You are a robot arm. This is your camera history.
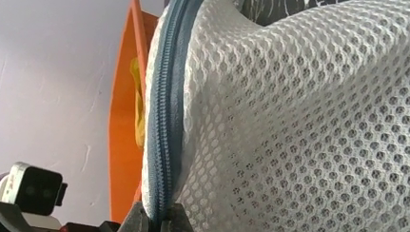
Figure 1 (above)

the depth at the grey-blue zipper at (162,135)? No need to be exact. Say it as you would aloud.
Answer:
Twelve centimetres.
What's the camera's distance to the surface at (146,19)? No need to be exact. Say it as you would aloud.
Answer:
Sixty-three centimetres.
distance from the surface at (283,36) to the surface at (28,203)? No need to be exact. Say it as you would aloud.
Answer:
Thirty centimetres.
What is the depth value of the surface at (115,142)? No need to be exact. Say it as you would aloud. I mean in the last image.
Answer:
Seventy-seven centimetres.
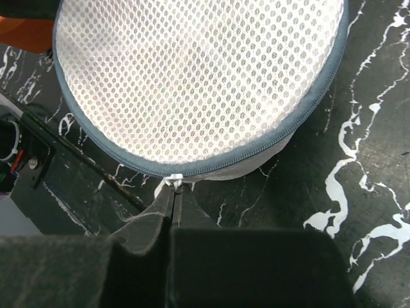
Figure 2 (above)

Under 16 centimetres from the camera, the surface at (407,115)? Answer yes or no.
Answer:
No.
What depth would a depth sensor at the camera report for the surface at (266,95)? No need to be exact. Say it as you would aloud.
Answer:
Thirteen centimetres.
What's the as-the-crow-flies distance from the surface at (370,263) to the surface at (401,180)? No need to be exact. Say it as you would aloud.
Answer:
Six centimetres.
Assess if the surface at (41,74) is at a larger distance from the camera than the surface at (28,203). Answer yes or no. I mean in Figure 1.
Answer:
Yes.
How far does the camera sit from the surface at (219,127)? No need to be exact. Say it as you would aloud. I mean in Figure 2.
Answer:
Fourteen centimetres.
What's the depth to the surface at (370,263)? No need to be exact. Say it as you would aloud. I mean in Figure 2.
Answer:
Twenty centimetres.
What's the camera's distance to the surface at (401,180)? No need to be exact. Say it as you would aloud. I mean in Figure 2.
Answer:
Twenty centimetres.
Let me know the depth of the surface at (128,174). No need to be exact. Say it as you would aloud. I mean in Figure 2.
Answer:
Thirty-two centimetres.
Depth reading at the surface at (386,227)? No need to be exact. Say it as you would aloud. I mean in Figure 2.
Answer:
Twenty centimetres.
